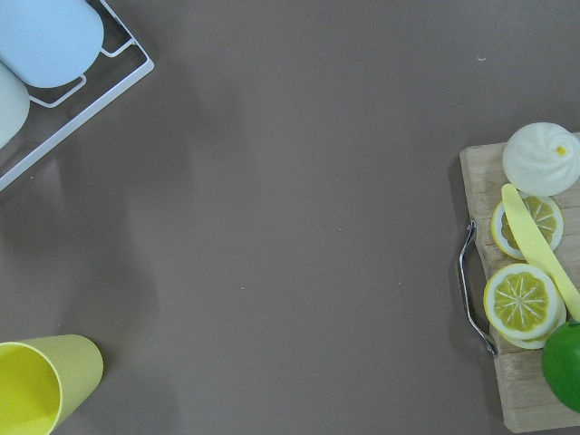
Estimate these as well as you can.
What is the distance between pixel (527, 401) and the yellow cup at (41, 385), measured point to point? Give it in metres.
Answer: Close to 0.402m.
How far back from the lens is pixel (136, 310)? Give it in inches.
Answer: I'd say 14.6in.
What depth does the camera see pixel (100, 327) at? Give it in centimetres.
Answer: Around 37.2cm.
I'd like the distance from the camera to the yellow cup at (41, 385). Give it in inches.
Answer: Its depth is about 14.0in.
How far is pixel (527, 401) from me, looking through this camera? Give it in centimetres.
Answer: About 33.7cm from the camera.
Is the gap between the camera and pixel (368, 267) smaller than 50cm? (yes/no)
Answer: Yes
